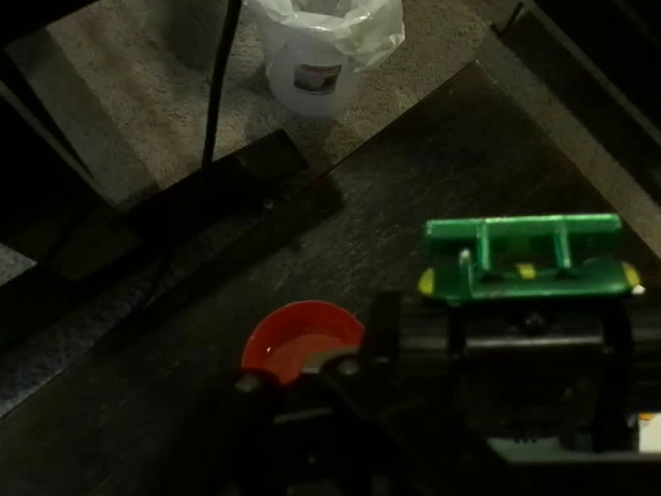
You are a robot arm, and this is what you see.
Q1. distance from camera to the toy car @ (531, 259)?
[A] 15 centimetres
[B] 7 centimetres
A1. [A] 15 centimetres

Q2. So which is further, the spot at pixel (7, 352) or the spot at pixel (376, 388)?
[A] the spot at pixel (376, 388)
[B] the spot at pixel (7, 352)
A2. [B] the spot at pixel (7, 352)

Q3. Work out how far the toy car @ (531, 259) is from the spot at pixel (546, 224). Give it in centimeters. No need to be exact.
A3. 1 centimetre

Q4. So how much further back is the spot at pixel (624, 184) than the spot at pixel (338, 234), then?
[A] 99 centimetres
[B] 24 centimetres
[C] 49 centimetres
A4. [C] 49 centimetres

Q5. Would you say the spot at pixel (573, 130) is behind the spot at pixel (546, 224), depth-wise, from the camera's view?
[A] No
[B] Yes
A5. [B] Yes

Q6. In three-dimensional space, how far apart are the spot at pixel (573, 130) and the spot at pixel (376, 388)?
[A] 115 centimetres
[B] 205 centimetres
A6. [A] 115 centimetres

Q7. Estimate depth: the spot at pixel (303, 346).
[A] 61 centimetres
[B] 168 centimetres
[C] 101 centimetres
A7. [A] 61 centimetres

